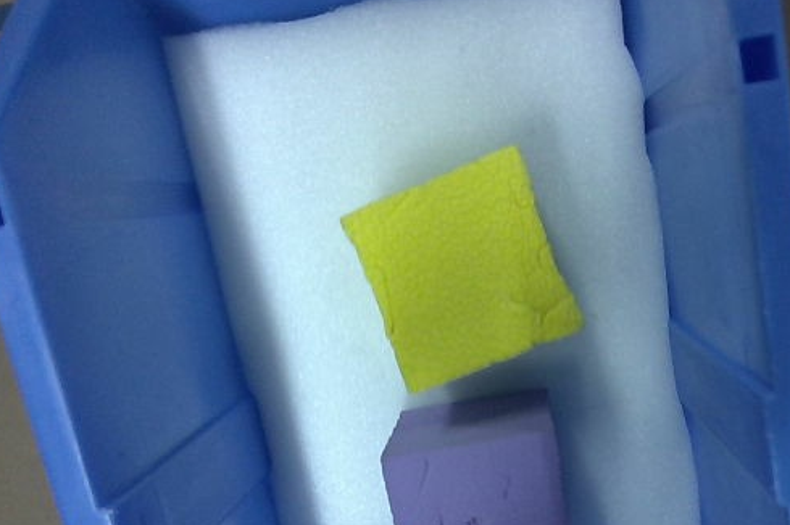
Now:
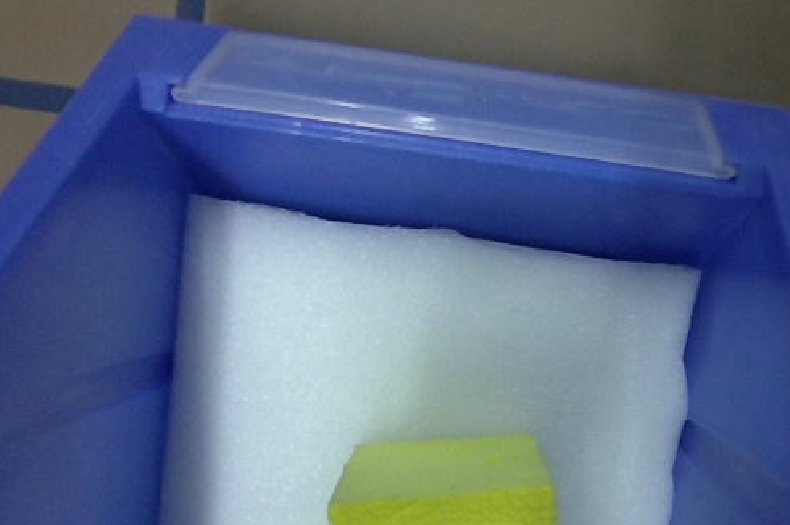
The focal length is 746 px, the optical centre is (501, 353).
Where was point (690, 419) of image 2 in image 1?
[649, 97]
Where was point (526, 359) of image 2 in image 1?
[488, 90]
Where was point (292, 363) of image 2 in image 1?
[293, 159]
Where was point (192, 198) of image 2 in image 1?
[165, 40]
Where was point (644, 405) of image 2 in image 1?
[604, 97]
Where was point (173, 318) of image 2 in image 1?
[184, 152]
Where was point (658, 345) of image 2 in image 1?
[600, 37]
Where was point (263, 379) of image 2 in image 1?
[274, 181]
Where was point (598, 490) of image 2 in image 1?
[587, 188]
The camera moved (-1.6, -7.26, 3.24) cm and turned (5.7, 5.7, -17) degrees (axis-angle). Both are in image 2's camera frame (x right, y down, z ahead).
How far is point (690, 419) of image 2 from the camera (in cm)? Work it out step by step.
In image 1: (649, 97)
Lens distortion: small
Corrected for the turn = (649, 97) rotated by (-5.7, -5.7, 17) degrees = (626, 221)
Shift in y = 221 − 419 = -198 px
Pixels from centre = 221 − 353 = -132 px
Depth = (focal length × move down − pixels from centre × move ahead) ÷ shift = (746 × (-7.26) − (-132) × 3.24) ÷ (-198) = (-5415.96 − (-427.68)) ÷ (-198) = -4988.28 ÷ (-198) = 25.2 cm
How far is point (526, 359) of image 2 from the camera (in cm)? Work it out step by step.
In image 1: (488, 90)
Lens distortion: small
Corrected for the turn = (488, 90) rotated by (-5.7, -5.7, 17) degrees = (481, 166)
Shift in y = 166 − 359 = -193 px
Pixels from centre = 166 − 353 = -187 px
Depth = (focal length × move down − pixels from centre × move ahead) ÷ shift = (746 × (-7.26) − (-187) × 3.24) ÷ (-193) = (-5415.96 − (-605.88)) ÷ (-193) = -4810.08 ÷ (-193) = 24.9 cm
